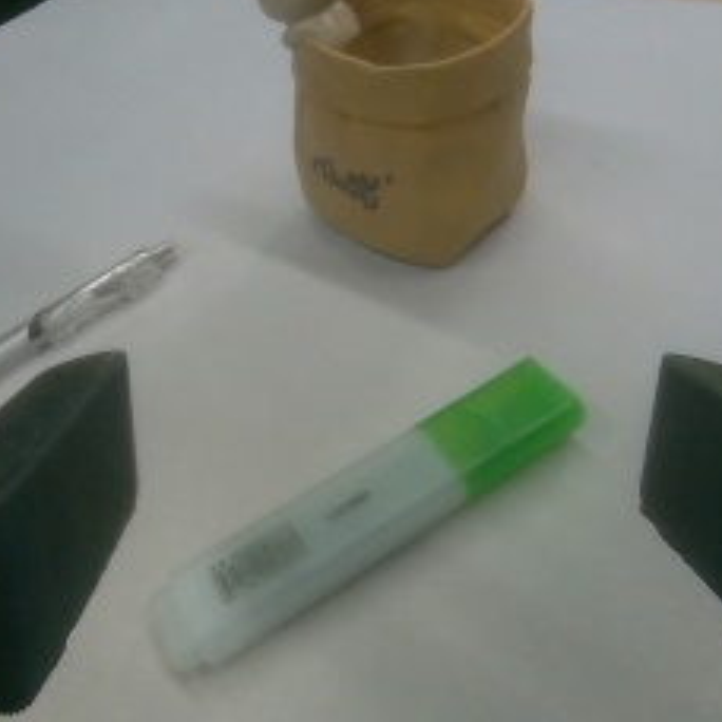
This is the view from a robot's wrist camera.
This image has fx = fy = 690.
| the highlighter at <286, 562> longest visible dimension (centimetres) | 12.1 |
| grip width for the highlighter at <286, 562> (centimetres) | 2.3 |
